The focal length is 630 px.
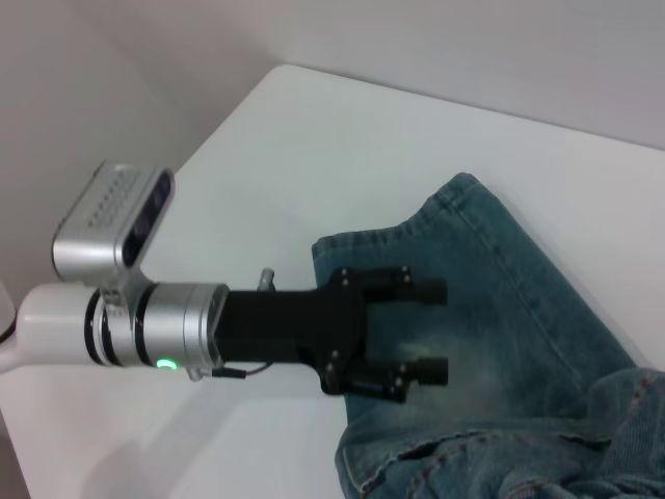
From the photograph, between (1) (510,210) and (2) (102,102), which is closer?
(1) (510,210)

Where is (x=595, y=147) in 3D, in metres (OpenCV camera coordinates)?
(0.208, -0.084, 0.514)

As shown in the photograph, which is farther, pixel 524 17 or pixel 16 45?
pixel 16 45

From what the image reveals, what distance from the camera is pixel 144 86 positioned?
1.130m

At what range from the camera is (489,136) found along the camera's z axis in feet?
1.919

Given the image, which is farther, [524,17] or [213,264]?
[213,264]

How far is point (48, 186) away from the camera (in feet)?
3.426

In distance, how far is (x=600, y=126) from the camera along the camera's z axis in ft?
1.640

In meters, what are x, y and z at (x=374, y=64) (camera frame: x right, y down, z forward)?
(0.036, -0.194, 0.657)

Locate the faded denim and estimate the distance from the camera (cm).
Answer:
(498,343), 46.9 cm

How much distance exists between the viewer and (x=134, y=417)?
611 mm

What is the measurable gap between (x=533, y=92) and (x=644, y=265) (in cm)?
16.8

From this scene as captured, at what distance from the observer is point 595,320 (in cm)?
43.5

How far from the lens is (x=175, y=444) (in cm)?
56.8

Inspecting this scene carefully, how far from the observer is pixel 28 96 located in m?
0.975

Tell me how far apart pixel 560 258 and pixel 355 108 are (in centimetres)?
32.7

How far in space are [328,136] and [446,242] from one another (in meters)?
0.244

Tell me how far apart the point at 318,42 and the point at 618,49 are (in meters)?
0.368
